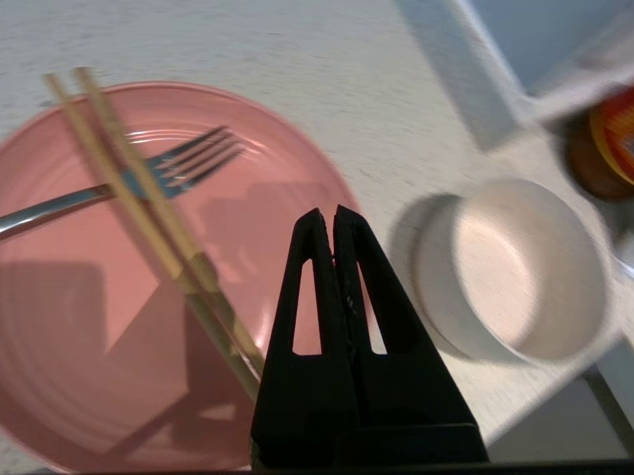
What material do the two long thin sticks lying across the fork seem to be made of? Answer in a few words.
Wood or bamboo
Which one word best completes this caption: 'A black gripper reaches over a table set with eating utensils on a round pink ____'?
plate
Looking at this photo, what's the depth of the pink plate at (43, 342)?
19.9 centimetres
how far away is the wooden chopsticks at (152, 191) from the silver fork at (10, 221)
7.0 centimetres
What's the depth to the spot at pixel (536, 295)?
30.7 centimetres
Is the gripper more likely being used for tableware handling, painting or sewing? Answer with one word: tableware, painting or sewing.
tableware
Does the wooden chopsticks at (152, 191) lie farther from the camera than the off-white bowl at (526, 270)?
No
